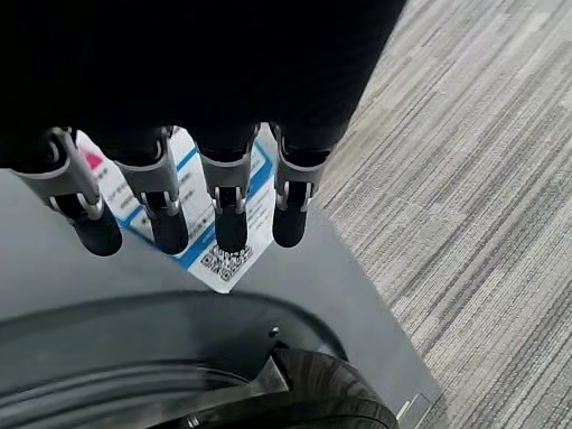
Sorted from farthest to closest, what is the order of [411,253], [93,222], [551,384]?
[411,253], [551,384], [93,222]

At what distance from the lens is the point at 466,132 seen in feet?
2.514

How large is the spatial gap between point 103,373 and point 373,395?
0.647ft

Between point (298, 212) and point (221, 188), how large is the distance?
3.0 cm

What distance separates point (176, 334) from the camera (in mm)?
212

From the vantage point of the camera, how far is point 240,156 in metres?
0.105

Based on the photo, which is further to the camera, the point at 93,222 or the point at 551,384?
the point at 551,384

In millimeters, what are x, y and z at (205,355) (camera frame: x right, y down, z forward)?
(-53, 92, 223)

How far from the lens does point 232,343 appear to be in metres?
0.231

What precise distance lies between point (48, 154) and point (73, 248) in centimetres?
12.3

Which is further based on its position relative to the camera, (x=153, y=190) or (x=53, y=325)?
(x=53, y=325)

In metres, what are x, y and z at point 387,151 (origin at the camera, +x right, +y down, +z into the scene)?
(0.239, -0.146, 0.850)

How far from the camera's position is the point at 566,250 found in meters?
0.556

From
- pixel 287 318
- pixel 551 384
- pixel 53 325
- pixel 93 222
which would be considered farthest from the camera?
pixel 551 384

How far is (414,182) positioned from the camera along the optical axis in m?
0.767

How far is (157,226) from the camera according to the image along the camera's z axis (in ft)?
0.537

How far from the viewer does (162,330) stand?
0.208 metres

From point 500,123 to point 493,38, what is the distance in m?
0.263

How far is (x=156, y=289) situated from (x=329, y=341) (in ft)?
0.532

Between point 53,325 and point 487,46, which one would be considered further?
point 487,46

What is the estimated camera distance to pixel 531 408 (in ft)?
1.557

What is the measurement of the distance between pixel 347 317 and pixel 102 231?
0.235m

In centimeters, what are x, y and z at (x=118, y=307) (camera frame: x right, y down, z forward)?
(-9.5, 5.3, 19.6)
